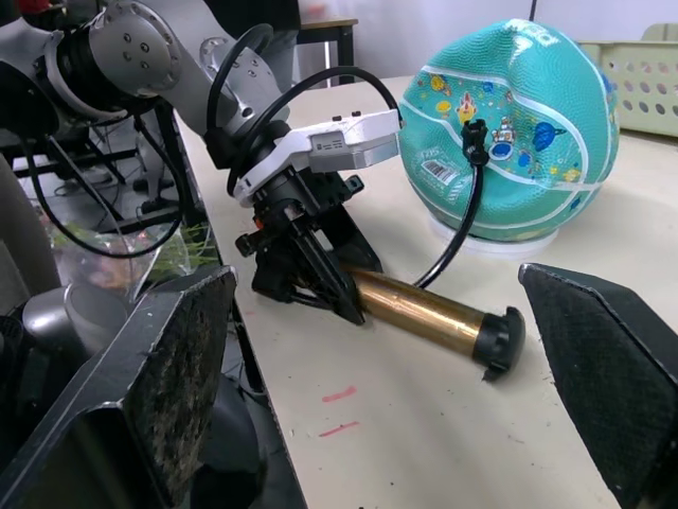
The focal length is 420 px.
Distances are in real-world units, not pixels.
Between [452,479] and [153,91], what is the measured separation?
0.963 feet

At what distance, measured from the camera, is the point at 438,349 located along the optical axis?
0.263m

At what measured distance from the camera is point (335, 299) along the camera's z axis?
27.2cm

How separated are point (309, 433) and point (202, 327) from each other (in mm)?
164

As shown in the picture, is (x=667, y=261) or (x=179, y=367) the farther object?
(x=667, y=261)

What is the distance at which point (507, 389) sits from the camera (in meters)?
0.235

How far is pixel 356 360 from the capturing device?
26.0 centimetres

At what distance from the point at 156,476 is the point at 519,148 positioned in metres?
0.302

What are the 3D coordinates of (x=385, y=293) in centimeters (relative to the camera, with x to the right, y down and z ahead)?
(2.9, 2.8, 26.8)

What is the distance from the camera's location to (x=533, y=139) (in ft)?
0.925

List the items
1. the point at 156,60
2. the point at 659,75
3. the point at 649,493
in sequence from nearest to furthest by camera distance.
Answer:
the point at 649,493 → the point at 156,60 → the point at 659,75

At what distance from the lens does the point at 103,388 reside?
5.7cm

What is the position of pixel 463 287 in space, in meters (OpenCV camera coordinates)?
(0.093, 0.028, 0.311)

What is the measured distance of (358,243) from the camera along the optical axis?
0.315 meters

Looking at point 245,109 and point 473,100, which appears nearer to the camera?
point 245,109

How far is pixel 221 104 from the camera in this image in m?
0.257

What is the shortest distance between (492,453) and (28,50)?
1.302 feet

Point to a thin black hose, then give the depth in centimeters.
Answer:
(463,230), 29.1 centimeters
